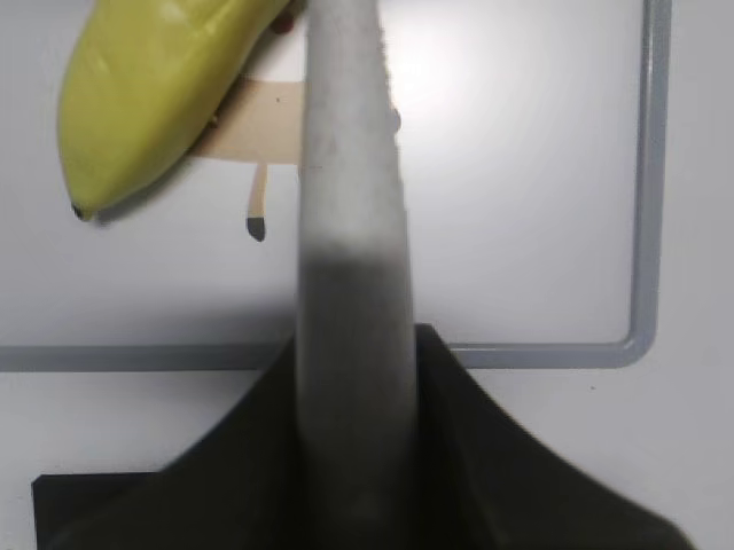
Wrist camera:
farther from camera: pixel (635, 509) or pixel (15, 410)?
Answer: Pixel (15, 410) is more distant.
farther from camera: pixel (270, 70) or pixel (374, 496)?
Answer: Pixel (270, 70) is more distant.
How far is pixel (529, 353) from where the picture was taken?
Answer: Roughly 0.174 m.
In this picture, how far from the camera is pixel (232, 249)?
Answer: That's 0.170 m.
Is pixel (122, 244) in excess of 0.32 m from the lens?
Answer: No
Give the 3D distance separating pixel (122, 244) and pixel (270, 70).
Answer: The distance is about 0.068 m.
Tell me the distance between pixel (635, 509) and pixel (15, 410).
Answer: Looks like 0.188 m.
